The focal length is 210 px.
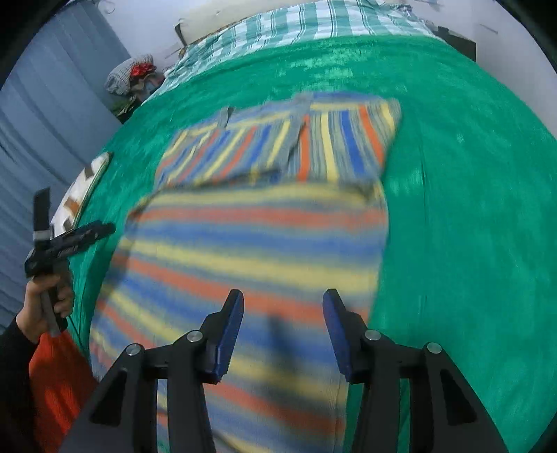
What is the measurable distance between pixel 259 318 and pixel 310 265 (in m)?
0.07

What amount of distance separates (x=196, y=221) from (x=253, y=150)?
13.2cm

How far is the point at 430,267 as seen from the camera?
0.517ft

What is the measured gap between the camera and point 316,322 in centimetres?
16.4

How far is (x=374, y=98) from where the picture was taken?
266 millimetres

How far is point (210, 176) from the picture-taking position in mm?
299

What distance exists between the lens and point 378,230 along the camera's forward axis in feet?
0.59

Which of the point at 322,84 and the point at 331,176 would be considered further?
the point at 322,84

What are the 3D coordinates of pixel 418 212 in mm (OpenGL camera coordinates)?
(137, 26, -183)

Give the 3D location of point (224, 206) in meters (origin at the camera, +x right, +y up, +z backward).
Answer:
(-0.072, 0.040, -0.260)

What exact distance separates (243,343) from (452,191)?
0.26 metres

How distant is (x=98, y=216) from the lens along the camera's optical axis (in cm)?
43.3

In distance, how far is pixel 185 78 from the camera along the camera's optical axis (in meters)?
0.99

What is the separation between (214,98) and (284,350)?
0.60 m

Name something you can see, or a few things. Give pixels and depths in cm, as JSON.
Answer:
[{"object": "knitted sweater", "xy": [261, 237], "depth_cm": 21.6}]

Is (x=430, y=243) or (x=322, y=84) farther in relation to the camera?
(x=322, y=84)

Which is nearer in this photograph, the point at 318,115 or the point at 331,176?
the point at 331,176

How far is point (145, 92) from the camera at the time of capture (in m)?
1.47
